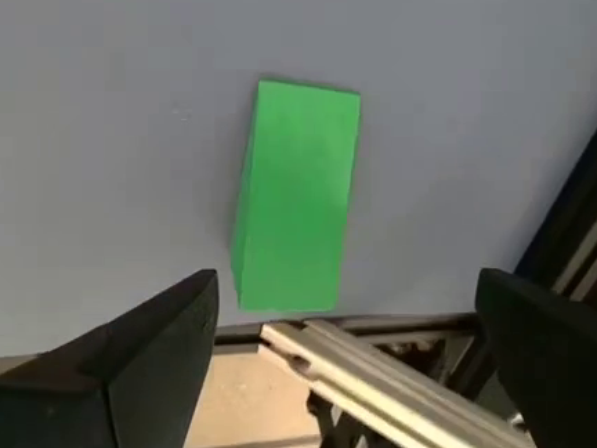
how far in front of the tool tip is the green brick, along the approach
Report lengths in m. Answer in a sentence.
The approach depth from the fingertips to the green brick is about 0.038 m.
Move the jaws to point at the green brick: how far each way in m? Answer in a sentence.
Relative to where the gripper currently aims, the green brick lies 0.013 m left and 0.010 m up.
